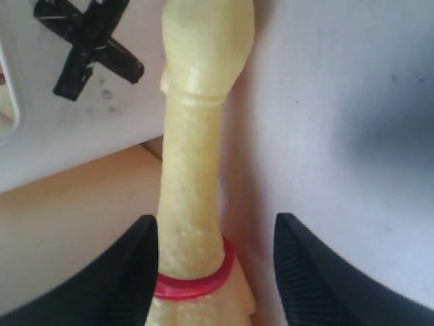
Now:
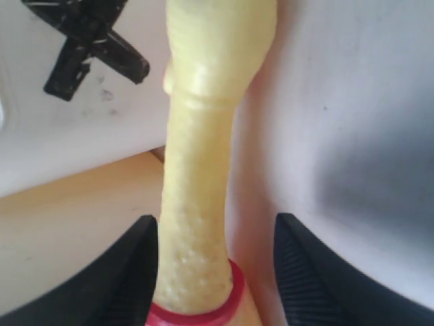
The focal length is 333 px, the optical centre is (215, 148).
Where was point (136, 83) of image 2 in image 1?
[132, 83]
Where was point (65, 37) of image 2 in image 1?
[71, 45]
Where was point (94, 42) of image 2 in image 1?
[96, 48]
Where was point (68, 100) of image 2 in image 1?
[74, 100]
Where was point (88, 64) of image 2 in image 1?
[91, 68]
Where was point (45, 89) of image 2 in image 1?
[54, 92]
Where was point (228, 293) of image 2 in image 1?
[222, 260]
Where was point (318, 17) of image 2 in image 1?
[288, 27]
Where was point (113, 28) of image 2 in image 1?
[112, 35]
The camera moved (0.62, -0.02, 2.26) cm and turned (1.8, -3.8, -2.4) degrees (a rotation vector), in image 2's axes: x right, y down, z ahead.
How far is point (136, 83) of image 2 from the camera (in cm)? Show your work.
Match in image 1: (132, 83)
Lens distortion: small
Corrected for the turn = (132, 83) rotated by (-1.8, 3.8, 2.4) degrees = (158, 92)
Shift in x = 158 − 136 = 22 px
Pixels from centre = 158 − 215 = -57 px
Depth = (focal length × move right − pixels from centre × move ahead) / shift = (333 × 0.62 − (-57) × 2.26) / 22 = (206.46 − (-128.82)) / 22 = 335.28 / 22 = 15.2 cm
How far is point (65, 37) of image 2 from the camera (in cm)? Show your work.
Match in image 1: (71, 45)
Lens distortion: small
Corrected for the turn = (71, 45) rotated by (-1.8, 3.8, 2.4) degrees = (102, 54)
Shift in x = 102 − 65 = 37 px
Pixels from centre = 102 − 215 = -113 px
Depth = (focal length × move right − pixels from centre × move ahead) / shift = (333 × 0.62 − (-113) × 2.26) / 37 = (206.46 − (-255.38)) / 37 = 461.84 / 37 = 12.5 cm
